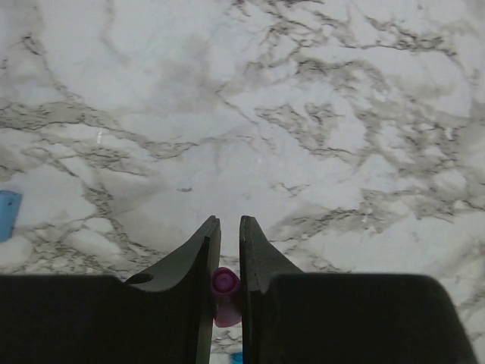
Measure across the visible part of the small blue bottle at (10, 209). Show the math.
Actual size ≈ 2.9 cm
Edges: (10, 191), (10, 236)
Size in pixels = 236 − 191 = 45 px
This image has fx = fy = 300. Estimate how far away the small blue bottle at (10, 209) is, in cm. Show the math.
Distance = focal length × actual size / size in pixels = 300 × 2.9 / 45 = 19.3 cm
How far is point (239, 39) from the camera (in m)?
0.213
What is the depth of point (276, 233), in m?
0.240
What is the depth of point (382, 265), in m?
0.275
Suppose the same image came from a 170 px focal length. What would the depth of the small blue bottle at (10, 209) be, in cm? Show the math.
Distance = focal length × actual size / size in pixels = 170 × 2.9 / 45 = 11.0 cm
